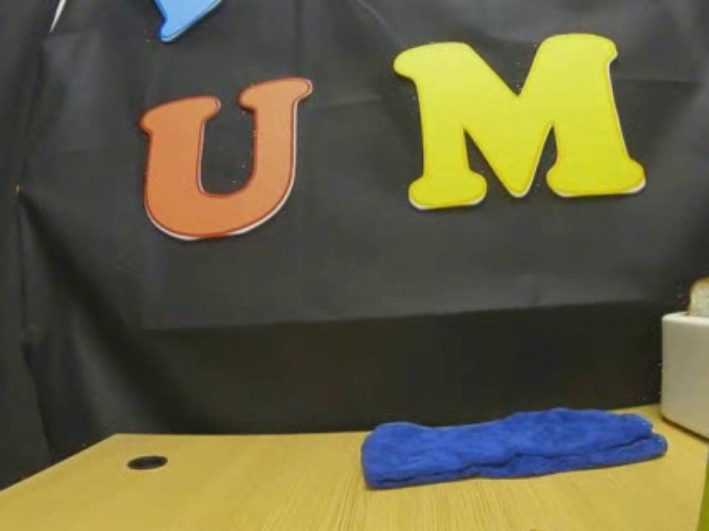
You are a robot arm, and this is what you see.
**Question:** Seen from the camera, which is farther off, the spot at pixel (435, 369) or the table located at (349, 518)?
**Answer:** spot at pixel (435, 369)

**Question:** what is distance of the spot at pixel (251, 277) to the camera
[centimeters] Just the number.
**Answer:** 81.0

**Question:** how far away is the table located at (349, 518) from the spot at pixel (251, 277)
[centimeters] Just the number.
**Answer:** 47.4

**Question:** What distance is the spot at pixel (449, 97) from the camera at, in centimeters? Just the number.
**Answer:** 78.9

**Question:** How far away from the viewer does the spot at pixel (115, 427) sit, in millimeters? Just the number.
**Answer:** 833

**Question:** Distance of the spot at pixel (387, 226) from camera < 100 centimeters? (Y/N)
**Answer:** Y

